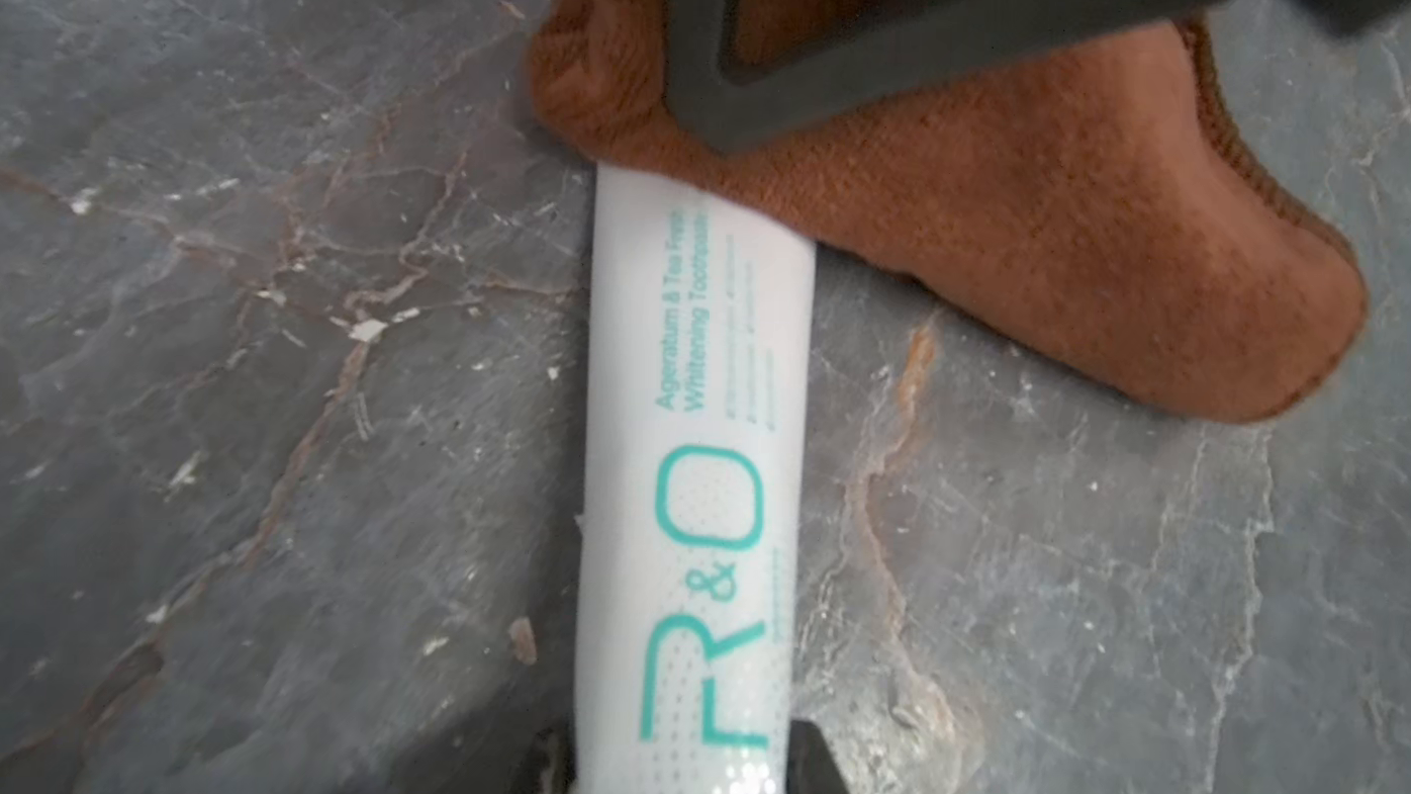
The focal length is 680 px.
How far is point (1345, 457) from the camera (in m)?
0.164
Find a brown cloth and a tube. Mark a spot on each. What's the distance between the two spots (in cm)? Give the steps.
Brown cloth: pixel (1061, 187), depth ≈ 10.9 cm
Tube: pixel (704, 275), depth ≈ 10.8 cm
Difference in the image plane ≈ 5.9 cm
Depth difference = 10.9 − 10.8 = 0.1 cm
Total distance = √(difference in the image plane² + depth difference²) = √(5.9² + 0.1²) = 5.9 cm
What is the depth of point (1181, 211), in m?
0.110
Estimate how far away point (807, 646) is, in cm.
11.5
